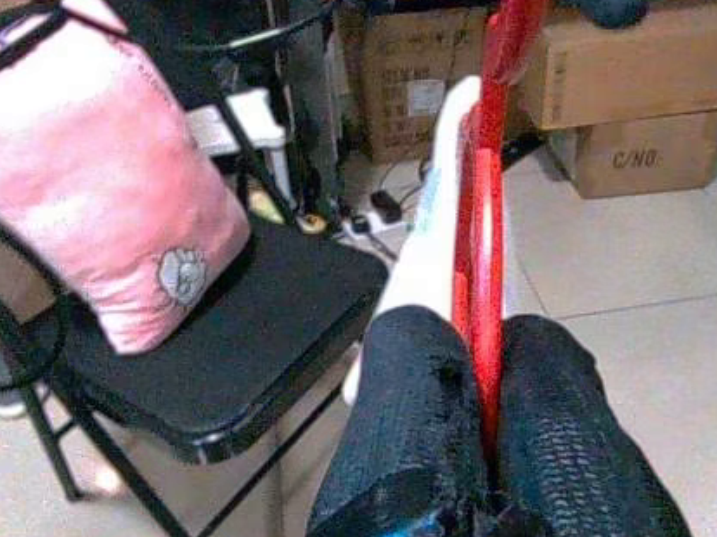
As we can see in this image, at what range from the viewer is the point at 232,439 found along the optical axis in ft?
2.540

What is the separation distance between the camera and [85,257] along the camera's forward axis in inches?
30.93

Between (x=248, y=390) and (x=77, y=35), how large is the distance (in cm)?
43.8

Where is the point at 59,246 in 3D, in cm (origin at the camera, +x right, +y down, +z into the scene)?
(-32.1, -2.3, 77.7)

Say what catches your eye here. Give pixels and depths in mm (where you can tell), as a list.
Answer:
- pink cushion (77, 175): 766 mm
- red bar (475, 262)
- black folding chair (226, 350): 838 mm

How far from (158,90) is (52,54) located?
11.3 cm

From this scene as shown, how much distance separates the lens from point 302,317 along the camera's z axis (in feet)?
2.840

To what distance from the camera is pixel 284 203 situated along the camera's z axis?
1.037m

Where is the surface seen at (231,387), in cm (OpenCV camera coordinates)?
(-14.2, 13.4, 79.8)

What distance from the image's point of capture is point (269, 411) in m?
0.804

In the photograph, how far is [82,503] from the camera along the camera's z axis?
117.8cm

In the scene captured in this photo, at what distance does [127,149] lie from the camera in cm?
79.2

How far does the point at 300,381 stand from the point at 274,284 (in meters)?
0.140

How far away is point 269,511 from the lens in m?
1.073

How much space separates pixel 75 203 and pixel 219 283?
0.213 m
